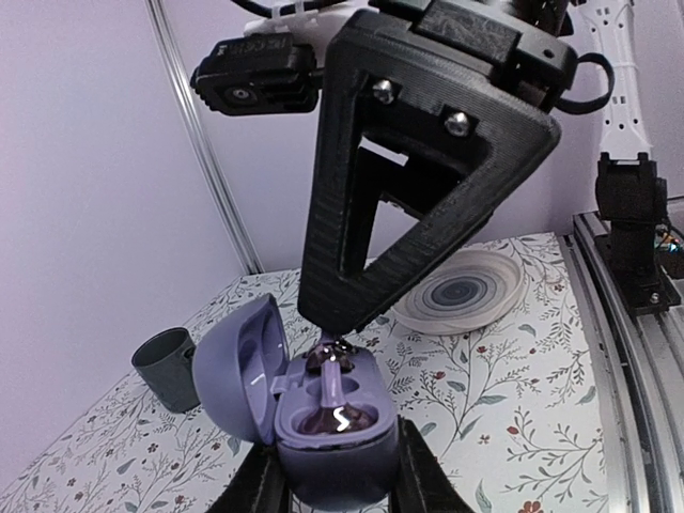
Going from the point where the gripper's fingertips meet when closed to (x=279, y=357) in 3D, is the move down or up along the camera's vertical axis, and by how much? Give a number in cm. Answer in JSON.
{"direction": "up", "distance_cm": 2.2}

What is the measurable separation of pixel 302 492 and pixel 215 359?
0.034 metres

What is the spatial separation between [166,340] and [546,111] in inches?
20.17

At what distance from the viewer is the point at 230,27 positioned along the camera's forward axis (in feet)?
2.147

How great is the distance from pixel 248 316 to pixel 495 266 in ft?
1.555

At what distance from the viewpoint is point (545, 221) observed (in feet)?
1.968

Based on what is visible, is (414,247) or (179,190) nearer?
(414,247)

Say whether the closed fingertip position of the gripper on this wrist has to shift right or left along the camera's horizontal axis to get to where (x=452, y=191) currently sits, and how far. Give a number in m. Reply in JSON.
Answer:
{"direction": "right", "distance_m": 0.027}

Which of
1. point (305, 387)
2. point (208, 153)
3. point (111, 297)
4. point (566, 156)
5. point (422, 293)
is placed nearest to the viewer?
point (305, 387)

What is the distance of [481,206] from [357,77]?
0.045m

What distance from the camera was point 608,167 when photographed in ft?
1.044

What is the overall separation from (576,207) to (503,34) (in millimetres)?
621

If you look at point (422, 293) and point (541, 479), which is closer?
point (541, 479)

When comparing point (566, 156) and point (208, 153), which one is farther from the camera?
point (208, 153)

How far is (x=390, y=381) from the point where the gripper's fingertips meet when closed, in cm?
29.8

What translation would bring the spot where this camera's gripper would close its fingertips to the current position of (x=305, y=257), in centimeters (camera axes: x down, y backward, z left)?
(-5.1, -0.1, 0.9)

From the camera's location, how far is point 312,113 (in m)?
0.678

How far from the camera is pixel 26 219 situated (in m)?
0.443

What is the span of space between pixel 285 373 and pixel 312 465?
0.116ft

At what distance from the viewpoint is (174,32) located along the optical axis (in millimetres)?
705

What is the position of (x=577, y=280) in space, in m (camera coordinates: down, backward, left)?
(0.037, -0.408, -0.313)

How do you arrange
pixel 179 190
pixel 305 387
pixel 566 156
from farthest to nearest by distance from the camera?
pixel 179 190 → pixel 566 156 → pixel 305 387

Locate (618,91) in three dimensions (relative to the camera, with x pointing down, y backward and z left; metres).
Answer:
(-0.172, -0.284, -0.298)

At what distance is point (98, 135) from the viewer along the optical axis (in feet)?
1.884

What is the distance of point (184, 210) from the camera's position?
2.477 feet

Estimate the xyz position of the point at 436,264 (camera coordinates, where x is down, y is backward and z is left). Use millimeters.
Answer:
(3, -91, -25)

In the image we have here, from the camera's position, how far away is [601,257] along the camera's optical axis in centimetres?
42.0
